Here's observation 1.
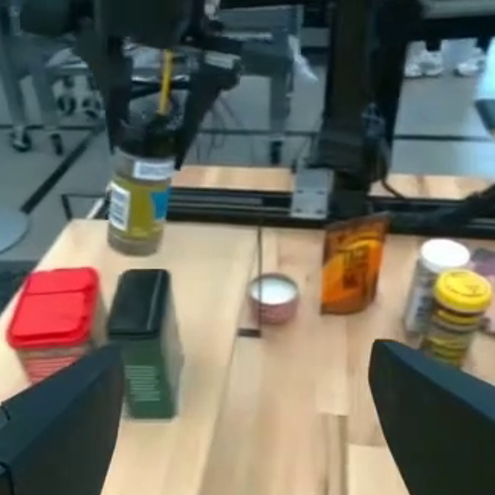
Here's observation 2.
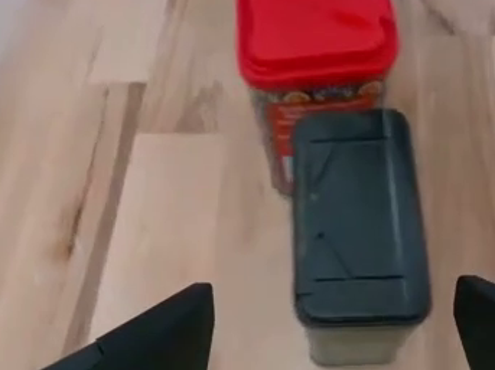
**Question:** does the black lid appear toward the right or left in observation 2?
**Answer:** right

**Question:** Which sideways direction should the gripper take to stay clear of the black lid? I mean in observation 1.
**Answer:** right

